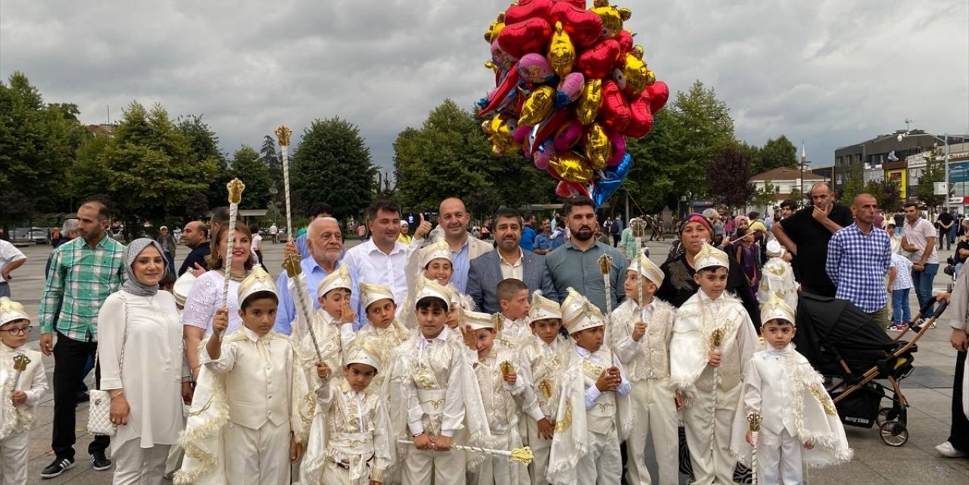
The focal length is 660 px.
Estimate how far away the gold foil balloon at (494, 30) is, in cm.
795.3
